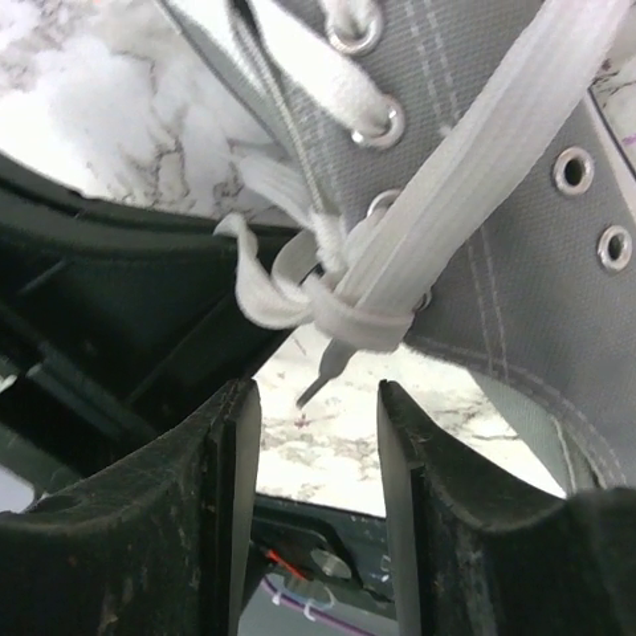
Operator: If x-coordinates increased from the right edge toward the left edge, would the top metal eyelet located at (x=359, y=45) have a lower x-coordinate than the shoe located at (x=472, y=202)?
Robot: no
Operator: Suppose the shoe located at (x=472, y=202) gets carried past the top metal eyelet located at (x=359, y=45) to its far side. Would it go left or right across the image?
Robot: left
